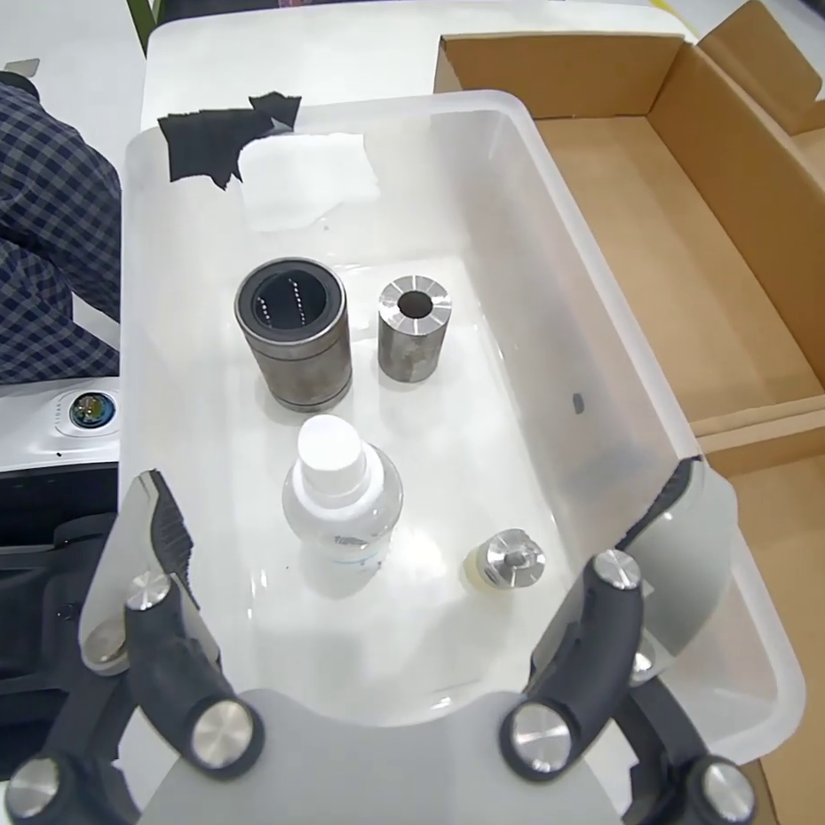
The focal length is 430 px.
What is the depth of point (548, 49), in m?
0.299
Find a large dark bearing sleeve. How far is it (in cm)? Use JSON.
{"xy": [295, 341], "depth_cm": 18.7}
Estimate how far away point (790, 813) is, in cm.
17.7
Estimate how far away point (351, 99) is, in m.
0.360
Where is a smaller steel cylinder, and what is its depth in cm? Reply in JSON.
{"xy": [413, 337], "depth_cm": 21.5}
